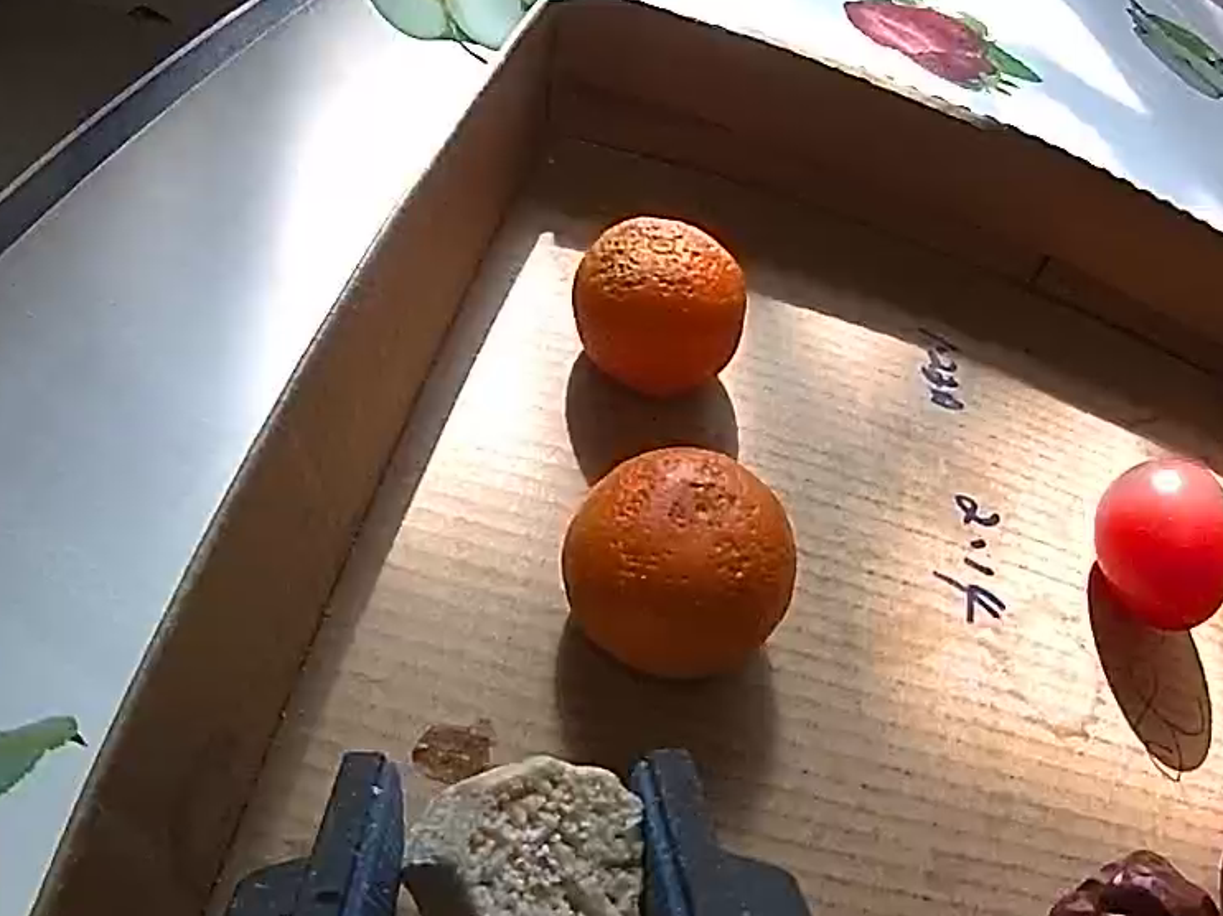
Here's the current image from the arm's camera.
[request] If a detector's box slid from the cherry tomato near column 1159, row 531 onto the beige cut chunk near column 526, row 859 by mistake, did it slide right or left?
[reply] Left
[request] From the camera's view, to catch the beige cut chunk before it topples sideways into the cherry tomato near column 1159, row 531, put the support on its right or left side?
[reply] Right
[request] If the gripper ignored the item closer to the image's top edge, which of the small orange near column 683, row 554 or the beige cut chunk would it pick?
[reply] The beige cut chunk
